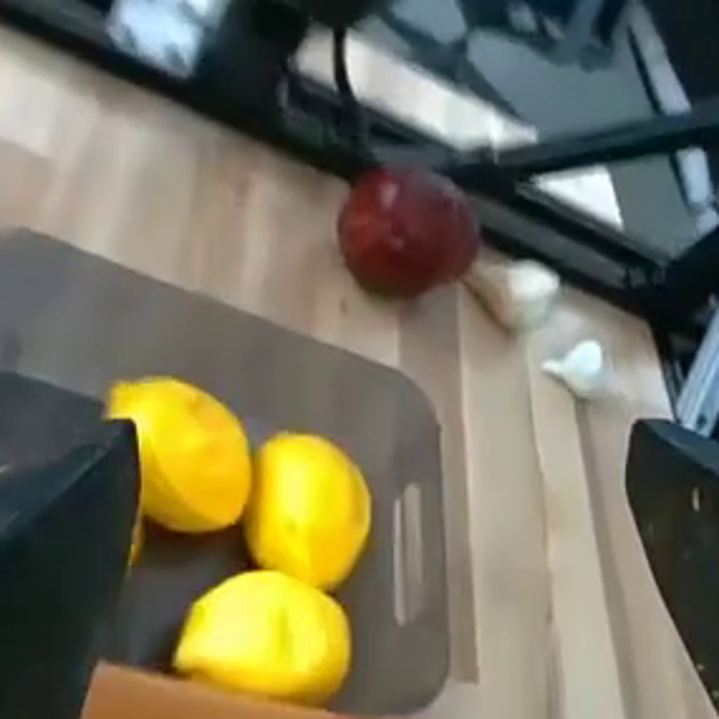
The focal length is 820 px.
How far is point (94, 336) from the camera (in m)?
0.335
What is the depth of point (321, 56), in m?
0.594
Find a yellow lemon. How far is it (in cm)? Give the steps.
Location: (192, 435)
Edge pixels: (159, 379), (214, 529)
Span in pixels = √((214 - 159)² + (529 - 379)²) = 160 px
Real span ≈ 6.2 cm
Distance from the camera = focal length · real span / span in pixels = 820 · 6.2 / 160 = 31.8 cm
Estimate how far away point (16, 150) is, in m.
0.431
